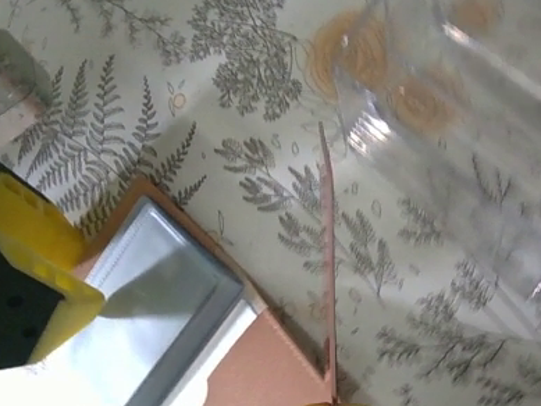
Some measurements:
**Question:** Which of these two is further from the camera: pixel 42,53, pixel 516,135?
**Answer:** pixel 42,53

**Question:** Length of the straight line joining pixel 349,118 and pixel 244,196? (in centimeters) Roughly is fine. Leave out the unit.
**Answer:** 6

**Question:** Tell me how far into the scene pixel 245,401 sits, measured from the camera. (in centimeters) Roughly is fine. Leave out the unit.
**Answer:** 22

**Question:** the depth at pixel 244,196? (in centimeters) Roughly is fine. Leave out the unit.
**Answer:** 25

